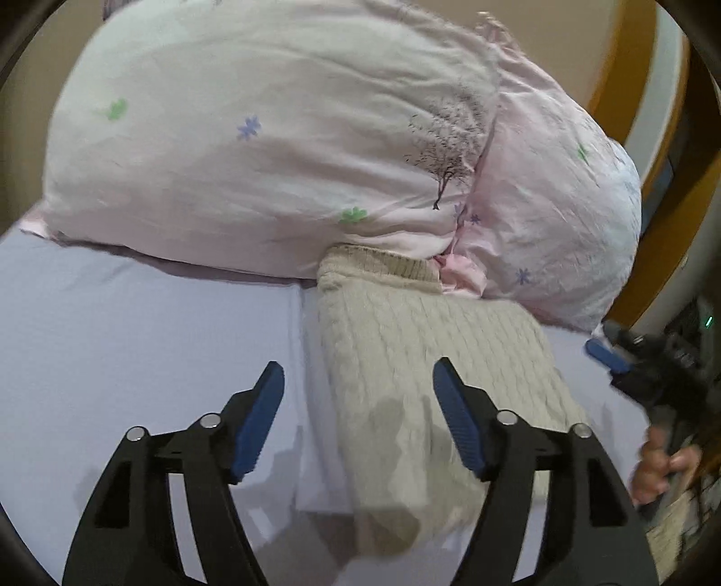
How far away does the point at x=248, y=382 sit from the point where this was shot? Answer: 174 millimetres
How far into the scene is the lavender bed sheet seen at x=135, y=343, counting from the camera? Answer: 154 millimetres
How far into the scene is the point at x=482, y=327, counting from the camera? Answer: 227 millimetres
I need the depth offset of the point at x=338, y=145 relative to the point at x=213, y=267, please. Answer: -37 millimetres
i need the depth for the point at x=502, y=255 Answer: 305 millimetres
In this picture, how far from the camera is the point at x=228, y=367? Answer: 177 millimetres
